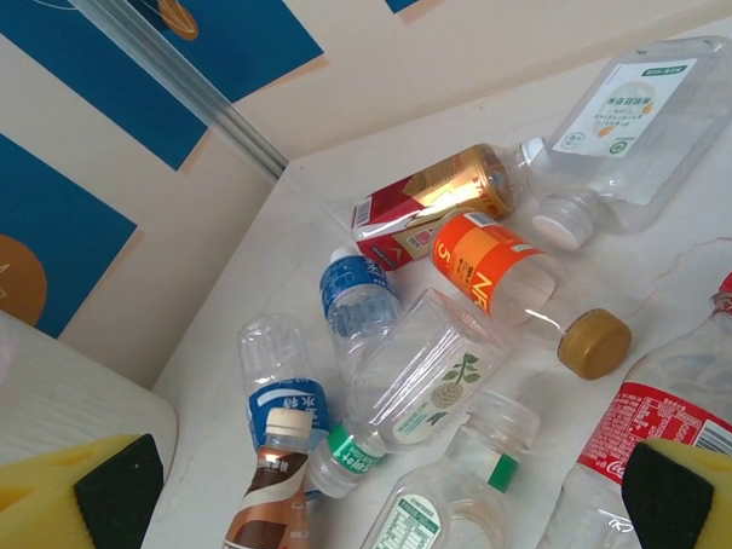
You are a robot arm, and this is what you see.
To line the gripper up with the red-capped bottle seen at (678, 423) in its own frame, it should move 12.1 cm right and 6.7 cm down.
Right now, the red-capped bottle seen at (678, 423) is 16.2 cm from the gripper tips.
